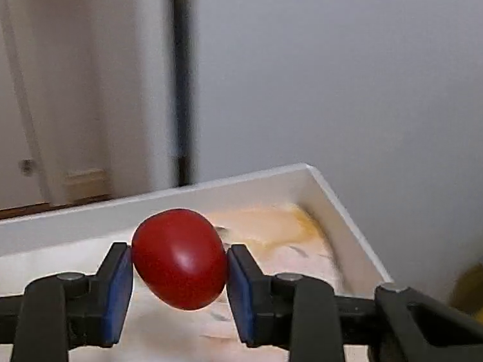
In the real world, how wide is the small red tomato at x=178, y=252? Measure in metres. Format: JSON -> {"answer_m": 0.025}
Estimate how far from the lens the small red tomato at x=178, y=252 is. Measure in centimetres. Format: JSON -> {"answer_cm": 13.0}
